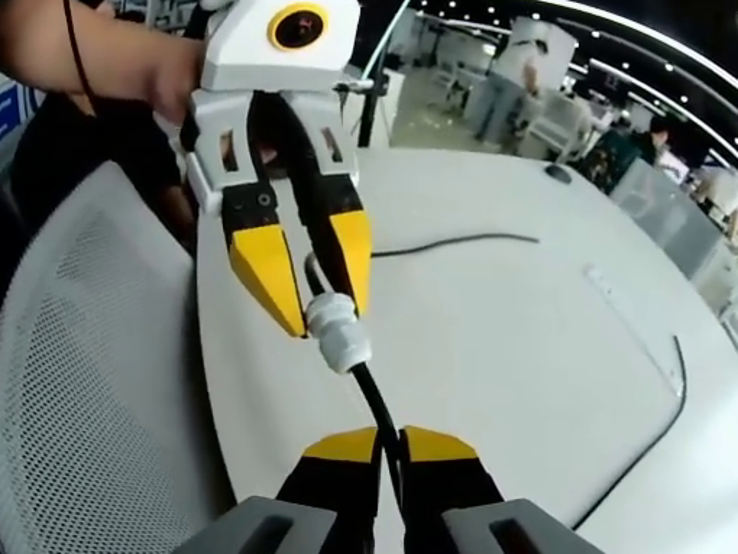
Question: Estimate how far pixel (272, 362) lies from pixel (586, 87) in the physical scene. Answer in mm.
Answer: roughly 3839 millimetres

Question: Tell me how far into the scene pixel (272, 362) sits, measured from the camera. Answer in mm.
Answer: roughly 260 millimetres

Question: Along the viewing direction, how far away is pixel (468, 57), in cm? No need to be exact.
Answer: roughly 384 centimetres

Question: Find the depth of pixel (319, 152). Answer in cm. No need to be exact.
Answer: roughly 15 centimetres

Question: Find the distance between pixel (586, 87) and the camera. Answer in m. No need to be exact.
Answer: roughly 2.24 metres

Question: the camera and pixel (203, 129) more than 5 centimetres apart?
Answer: yes

